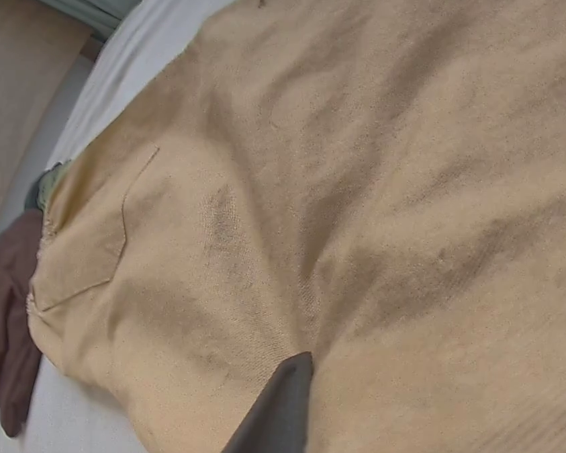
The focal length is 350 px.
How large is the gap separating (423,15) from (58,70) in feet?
4.36

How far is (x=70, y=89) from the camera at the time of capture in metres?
1.08

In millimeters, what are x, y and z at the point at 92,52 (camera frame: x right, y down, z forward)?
(-758, -649, 1170)

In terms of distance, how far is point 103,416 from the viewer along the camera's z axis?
214mm

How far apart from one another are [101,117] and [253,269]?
1.804ft

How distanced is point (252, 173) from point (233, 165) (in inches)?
0.78

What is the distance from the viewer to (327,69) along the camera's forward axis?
153mm

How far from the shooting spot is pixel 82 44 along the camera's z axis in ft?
3.67

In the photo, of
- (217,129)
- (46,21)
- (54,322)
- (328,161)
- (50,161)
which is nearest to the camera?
(328,161)

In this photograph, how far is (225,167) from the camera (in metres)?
0.18

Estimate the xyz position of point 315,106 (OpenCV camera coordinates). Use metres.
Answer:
(0.014, -0.053, 0.149)

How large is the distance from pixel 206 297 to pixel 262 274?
3.3 centimetres

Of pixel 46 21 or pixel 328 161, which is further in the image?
pixel 46 21

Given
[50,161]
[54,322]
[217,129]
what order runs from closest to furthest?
[217,129] < [54,322] < [50,161]

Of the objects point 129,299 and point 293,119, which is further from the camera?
point 129,299

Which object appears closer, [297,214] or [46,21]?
[297,214]

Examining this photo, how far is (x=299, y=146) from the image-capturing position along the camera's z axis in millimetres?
145

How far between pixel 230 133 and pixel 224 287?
0.08 metres

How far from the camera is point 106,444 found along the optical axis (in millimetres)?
200

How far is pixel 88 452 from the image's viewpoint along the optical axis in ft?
0.70

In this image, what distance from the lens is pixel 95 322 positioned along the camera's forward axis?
0.22 meters

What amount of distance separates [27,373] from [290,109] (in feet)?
1.49

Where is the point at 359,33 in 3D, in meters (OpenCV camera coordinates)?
(0.036, -0.092, 0.148)
